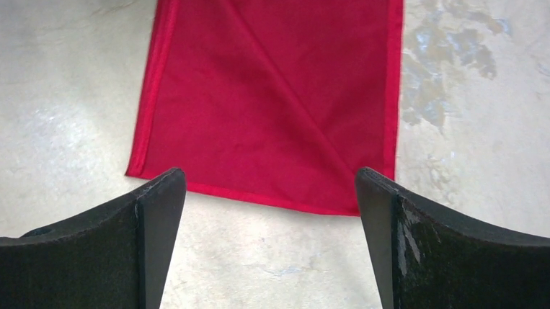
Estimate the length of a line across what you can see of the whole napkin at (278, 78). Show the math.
Real span ≈ 24.1 cm
Endpoints: (147, 56), (399, 100)
Apparent span = √((399 − 147)² + (100 − 56)²) = 256 px
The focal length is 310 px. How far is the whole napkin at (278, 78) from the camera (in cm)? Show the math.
Depth = focal length × real span / apparent span = 310 × 24.1 / 256 = 29.2 cm
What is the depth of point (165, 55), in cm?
28.0
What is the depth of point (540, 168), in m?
0.325
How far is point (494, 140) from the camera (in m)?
0.321
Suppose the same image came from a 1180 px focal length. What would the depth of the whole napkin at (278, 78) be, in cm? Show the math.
Depth = focal length × real span / apparent span = 1180 × 24.1 / 256 = 111.1 cm
